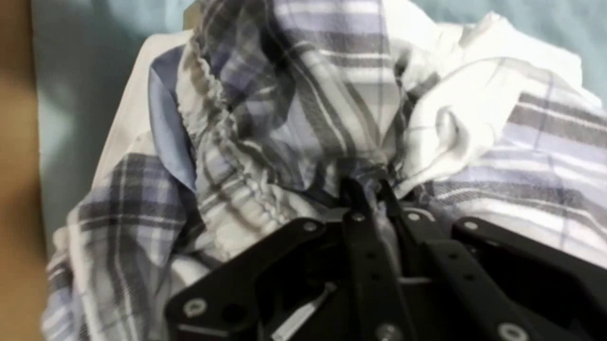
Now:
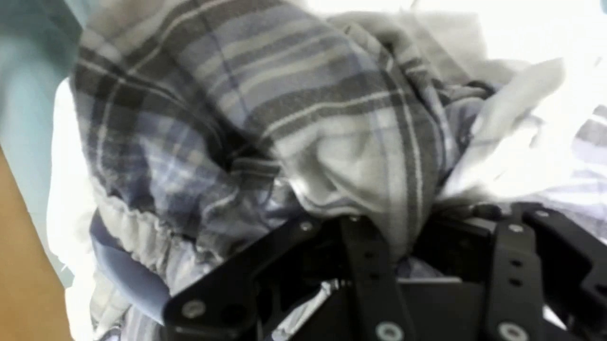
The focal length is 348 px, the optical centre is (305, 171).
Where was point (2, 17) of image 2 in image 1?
out of view
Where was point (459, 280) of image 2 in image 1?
on the gripper
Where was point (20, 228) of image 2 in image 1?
[26, 168]
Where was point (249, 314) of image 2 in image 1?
on the gripper
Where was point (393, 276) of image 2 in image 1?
on the gripper
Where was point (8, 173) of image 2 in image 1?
[36, 109]
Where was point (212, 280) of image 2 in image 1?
on the gripper
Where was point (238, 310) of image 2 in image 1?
on the gripper
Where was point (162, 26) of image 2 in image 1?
out of view
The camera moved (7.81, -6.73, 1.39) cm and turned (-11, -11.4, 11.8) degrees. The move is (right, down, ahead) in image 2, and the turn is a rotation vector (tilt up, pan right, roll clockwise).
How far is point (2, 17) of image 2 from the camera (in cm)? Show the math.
In image 1: out of view, so can't triangulate
Depth by eye: about 25.6 cm
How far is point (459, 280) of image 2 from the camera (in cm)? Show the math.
In image 1: it moves with the camera, so can't triangulate
Depth by eye: about 8.8 cm
